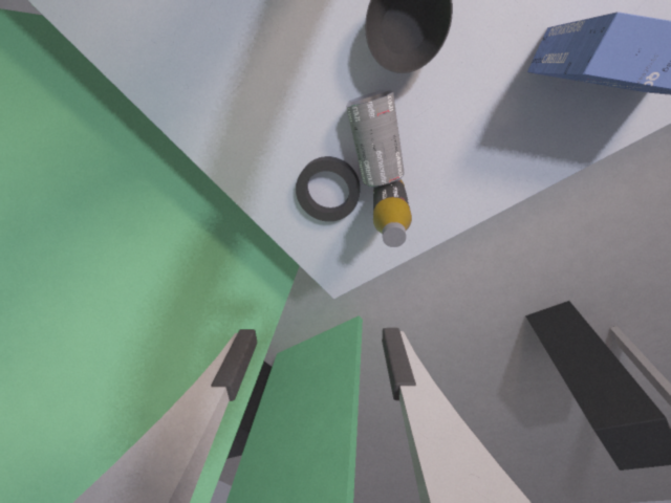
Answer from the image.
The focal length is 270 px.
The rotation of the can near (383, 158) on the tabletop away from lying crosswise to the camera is 75 deg.
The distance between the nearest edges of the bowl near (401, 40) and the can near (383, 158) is 2.0cm.
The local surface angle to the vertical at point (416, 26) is 90 deg.
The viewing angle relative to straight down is 35 deg.
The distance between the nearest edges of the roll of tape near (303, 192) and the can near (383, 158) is 1.1cm.
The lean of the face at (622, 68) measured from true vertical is 90 deg.
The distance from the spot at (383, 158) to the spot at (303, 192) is 15.5cm.
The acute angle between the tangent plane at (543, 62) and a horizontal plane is 90 deg.
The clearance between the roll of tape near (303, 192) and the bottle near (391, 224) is 2.4cm.
